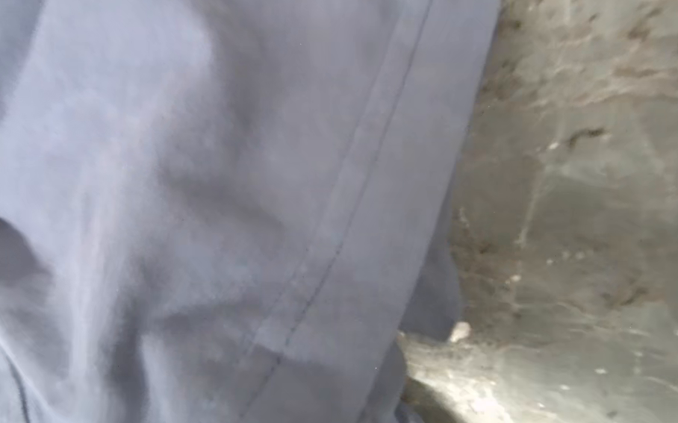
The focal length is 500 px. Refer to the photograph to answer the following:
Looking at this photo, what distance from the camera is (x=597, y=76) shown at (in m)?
0.157

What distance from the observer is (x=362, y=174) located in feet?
0.456

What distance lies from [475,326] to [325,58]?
86 mm

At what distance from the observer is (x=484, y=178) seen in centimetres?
16.3

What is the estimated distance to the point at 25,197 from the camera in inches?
5.88

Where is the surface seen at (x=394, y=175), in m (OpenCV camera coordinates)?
(0.013, -0.009, 0.140)

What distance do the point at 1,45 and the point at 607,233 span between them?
19.1 centimetres

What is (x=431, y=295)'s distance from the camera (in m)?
0.152

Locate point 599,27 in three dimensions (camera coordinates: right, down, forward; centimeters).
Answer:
(6.5, -4.5, 15.7)

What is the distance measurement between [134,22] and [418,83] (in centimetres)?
8.1

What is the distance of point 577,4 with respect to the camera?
6.21 inches

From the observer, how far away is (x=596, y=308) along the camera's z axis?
157 millimetres

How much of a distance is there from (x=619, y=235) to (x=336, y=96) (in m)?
0.082

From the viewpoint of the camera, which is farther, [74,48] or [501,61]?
[501,61]

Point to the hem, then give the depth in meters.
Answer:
(372,166), 0.139 meters

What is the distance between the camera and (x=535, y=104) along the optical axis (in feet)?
0.525

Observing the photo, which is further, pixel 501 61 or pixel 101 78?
pixel 501 61

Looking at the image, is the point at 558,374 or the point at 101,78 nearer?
the point at 101,78
